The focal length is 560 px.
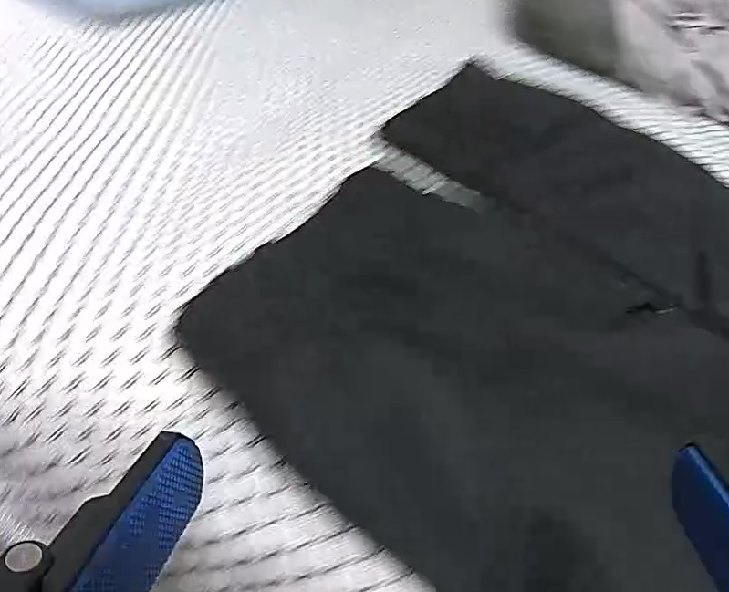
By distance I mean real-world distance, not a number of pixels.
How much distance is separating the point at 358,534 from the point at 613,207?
0.22 m

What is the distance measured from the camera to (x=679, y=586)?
13.2 cm

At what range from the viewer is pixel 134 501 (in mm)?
86

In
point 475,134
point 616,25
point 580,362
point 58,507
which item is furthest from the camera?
point 616,25

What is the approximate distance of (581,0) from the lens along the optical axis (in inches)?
16.19

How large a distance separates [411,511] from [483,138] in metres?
0.22

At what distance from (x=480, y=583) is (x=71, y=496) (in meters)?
0.12

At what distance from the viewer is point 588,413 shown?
0.559ft

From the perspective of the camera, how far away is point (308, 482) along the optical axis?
0.500 ft

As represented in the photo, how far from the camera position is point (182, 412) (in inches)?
6.34

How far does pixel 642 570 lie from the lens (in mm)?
135

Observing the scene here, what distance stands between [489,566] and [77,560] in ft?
0.35

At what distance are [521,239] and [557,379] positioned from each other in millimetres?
68

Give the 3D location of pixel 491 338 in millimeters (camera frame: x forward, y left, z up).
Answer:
(184, -42, -14)

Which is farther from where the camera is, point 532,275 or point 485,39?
point 485,39

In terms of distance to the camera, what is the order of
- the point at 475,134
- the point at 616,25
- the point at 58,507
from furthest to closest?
the point at 616,25 → the point at 475,134 → the point at 58,507

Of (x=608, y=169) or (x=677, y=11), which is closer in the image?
(x=608, y=169)

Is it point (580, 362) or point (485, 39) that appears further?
point (485, 39)

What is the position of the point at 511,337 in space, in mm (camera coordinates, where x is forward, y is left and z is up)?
(186, -50, -14)

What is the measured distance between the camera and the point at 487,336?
18.4cm

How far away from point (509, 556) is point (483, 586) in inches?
0.44

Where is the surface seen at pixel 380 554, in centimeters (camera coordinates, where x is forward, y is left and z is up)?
(14.1, -0.3, -7.0)

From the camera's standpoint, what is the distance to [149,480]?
0.306 ft
